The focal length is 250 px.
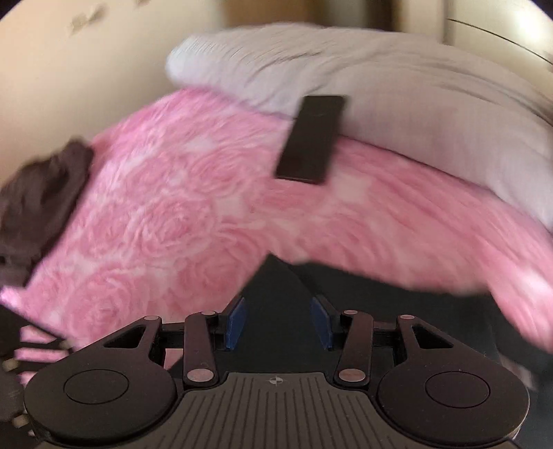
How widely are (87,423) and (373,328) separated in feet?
0.30

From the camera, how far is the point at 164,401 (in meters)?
0.05

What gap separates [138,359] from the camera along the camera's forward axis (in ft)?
0.20

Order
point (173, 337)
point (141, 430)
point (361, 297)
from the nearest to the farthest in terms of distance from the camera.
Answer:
point (141, 430)
point (173, 337)
point (361, 297)

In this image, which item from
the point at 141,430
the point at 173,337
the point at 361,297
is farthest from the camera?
the point at 361,297

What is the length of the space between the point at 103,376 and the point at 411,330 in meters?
0.10

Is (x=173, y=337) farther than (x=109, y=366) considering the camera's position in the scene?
Yes

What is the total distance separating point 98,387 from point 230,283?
0.662 ft

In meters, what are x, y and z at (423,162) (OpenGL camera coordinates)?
(0.204, 0.106, -0.290)

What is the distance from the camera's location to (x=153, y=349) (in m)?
0.07

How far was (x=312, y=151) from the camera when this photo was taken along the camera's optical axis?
311mm

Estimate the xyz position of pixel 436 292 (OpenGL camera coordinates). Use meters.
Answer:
(0.158, -0.047, -0.207)

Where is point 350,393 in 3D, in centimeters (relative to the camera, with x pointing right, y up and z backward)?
(1.8, -3.4, -4.9)

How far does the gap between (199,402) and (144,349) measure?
0.03 meters

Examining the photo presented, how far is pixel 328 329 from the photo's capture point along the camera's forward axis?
10.2 cm

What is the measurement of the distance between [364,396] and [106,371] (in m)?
0.06

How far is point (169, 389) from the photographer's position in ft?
0.16

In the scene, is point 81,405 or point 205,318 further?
point 205,318

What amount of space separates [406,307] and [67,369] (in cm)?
23.8

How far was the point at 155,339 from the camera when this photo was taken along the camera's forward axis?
7.6 cm

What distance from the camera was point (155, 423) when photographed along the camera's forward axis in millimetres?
40

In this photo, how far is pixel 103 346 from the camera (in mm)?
66

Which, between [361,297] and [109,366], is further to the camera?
[361,297]
